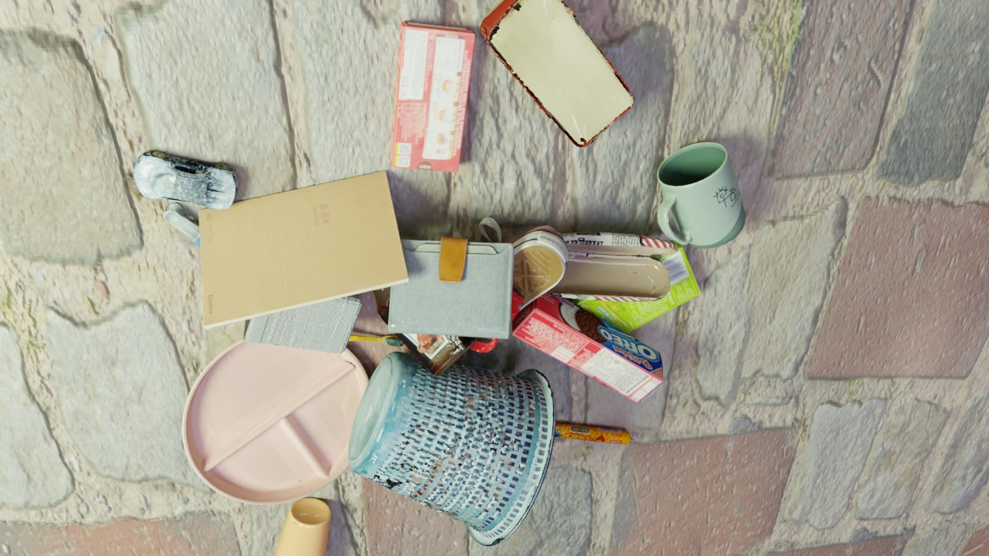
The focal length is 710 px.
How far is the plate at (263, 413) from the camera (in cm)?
88.1
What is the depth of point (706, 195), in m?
0.805
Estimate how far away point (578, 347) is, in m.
0.886
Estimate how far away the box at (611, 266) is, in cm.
86.3
